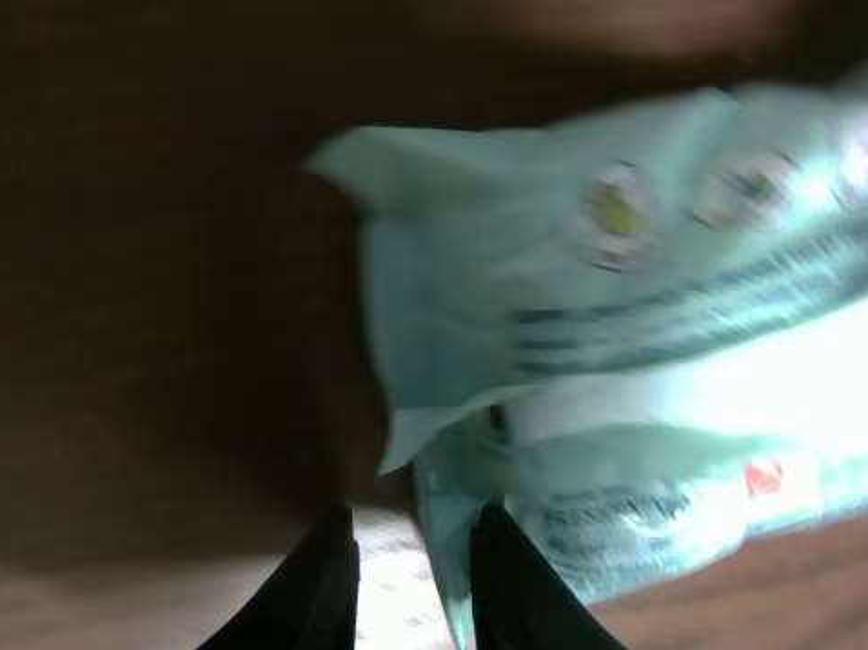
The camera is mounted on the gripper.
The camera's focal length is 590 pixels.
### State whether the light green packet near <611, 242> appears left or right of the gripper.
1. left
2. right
2.

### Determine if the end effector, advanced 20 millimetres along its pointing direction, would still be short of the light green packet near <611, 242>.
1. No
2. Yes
1.

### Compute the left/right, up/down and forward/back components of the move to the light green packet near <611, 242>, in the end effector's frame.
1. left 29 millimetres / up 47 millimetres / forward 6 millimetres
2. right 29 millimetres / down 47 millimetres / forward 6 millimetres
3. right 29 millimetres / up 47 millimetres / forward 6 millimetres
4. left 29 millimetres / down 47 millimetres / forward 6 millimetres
3.

